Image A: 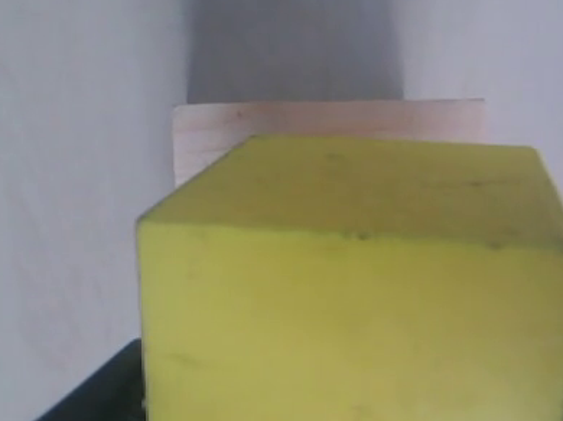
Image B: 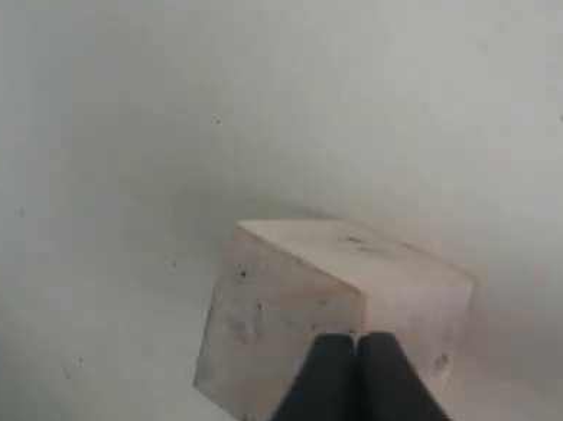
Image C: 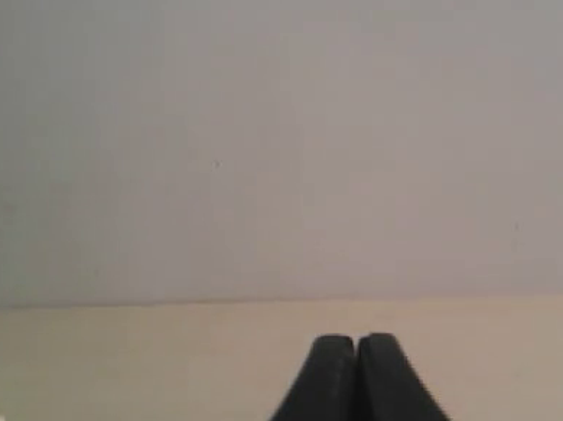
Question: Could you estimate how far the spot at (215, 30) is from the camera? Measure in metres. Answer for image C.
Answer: 0.700m, roughly.

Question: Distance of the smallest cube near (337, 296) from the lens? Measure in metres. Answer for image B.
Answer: Estimated at 0.129m.

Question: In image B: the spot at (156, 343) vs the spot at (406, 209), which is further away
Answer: I think the spot at (156, 343).

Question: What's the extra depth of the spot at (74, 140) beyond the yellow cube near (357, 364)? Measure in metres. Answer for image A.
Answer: Looks like 0.155m.

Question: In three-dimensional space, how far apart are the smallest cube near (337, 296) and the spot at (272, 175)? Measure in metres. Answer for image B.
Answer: Best guess: 0.080m.

